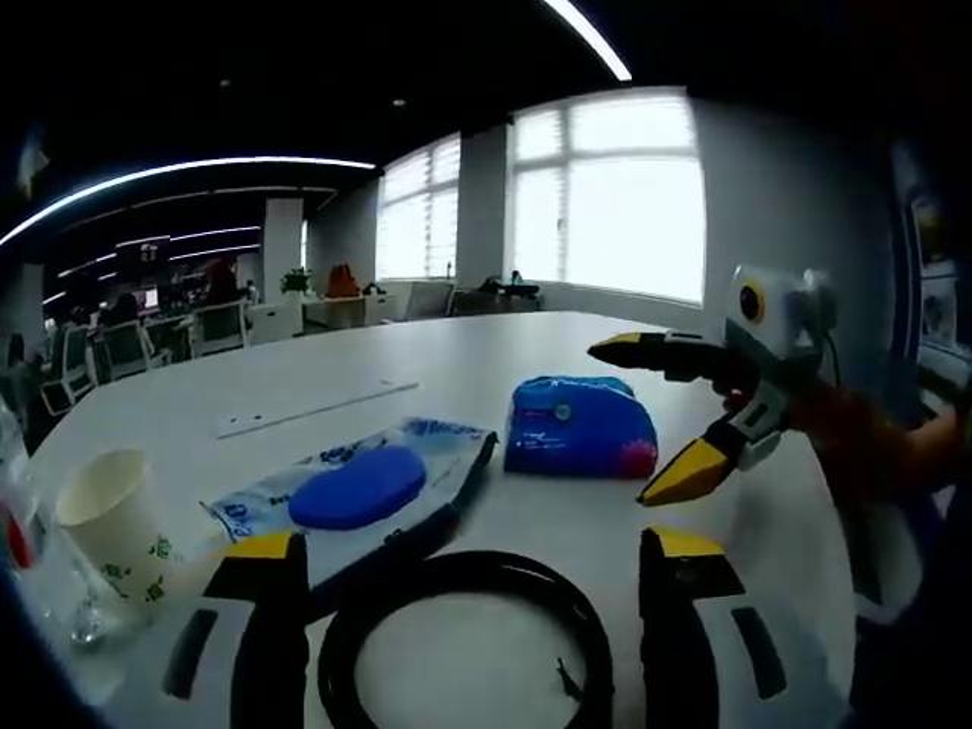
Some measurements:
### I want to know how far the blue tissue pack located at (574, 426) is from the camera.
26.4 cm.

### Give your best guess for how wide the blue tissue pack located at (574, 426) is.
8.7 cm.

